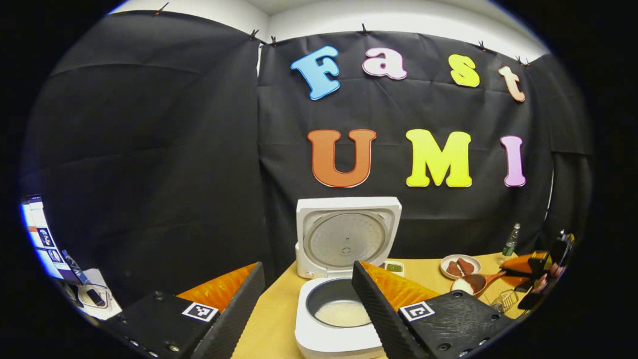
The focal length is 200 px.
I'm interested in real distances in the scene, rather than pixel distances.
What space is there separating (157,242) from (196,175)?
1.137ft

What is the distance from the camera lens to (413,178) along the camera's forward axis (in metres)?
0.78

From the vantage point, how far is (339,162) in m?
0.86

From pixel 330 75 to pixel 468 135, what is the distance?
29.58 inches

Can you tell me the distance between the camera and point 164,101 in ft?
1.62

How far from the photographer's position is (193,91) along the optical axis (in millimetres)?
587

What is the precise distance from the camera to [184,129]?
0.59 metres

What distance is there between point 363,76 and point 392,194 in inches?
25.89

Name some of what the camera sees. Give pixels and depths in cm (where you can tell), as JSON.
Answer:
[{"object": "rice cooker", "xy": [339, 299], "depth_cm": 41.4}, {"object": "table", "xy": [273, 335]}]

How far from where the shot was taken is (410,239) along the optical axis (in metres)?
0.77

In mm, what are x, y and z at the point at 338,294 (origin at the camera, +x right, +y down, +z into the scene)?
(53, 338, 414)

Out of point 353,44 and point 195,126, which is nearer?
point 195,126

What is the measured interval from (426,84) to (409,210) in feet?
2.26

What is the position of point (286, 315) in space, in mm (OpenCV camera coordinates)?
(-88, 432, 407)

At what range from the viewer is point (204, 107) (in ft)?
2.12

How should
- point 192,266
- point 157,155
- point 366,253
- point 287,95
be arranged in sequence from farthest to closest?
1. point 287,95
2. point 192,266
3. point 157,155
4. point 366,253

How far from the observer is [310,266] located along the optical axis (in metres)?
0.44

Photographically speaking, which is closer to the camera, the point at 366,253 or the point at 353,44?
the point at 366,253
